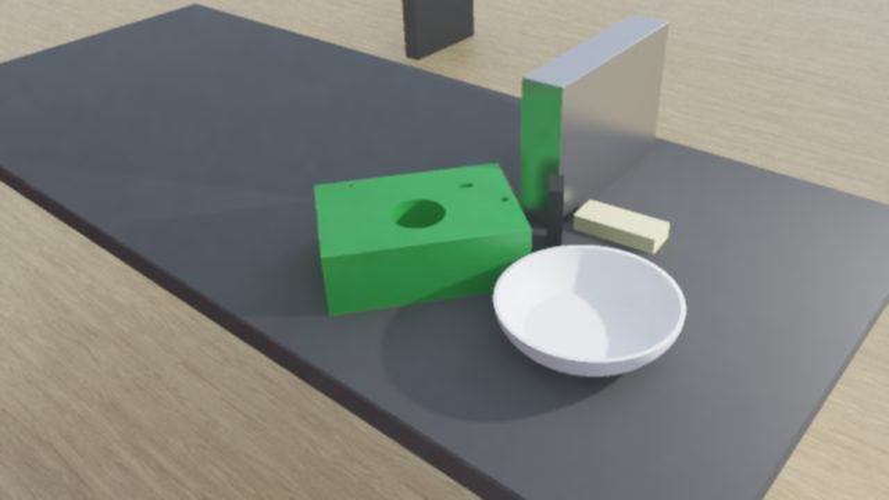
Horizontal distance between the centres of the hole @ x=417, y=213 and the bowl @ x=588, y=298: 17.7 centimetres
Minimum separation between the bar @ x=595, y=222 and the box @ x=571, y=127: 1.0 centimetres
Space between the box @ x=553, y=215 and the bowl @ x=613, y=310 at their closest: 4.4 centimetres
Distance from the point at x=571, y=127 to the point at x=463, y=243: 16.9 centimetres
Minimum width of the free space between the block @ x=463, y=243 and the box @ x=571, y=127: 2.2 centimetres
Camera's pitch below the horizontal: 34°
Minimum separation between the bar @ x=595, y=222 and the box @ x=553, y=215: 2.1 centimetres
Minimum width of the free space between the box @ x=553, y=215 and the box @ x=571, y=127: 1.2 centimetres
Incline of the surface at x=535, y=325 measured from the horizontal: 0°
